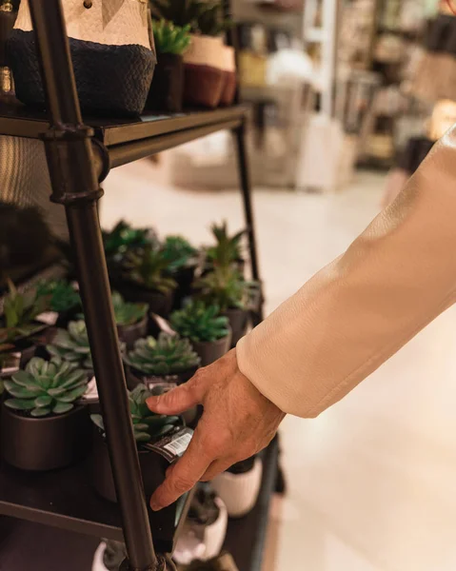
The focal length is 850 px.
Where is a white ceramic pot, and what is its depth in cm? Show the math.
Position in the image: (239, 489)
Opposite edges: (227, 508), (262, 462)
Size in the image = √((262 - 227)² + (508 - 462)²) = 58 px
Real size ≈ 8.6 cm
Distance = focal length × real size / size in the image = 850 × 8.6 / 58 = 126.0 cm
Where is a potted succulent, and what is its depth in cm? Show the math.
Position in the image: (142, 437)
Opposite edges: (103, 497), (152, 393)
Size in the image = √((152 - 103)² + (497 - 393)²) = 115 px
Real size ≈ 11.1 cm
Distance = focal length × real size / size in the image = 850 × 11.1 / 115 = 82.0 cm
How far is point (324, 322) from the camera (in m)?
0.763
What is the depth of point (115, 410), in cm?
70.9
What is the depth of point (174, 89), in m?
0.941
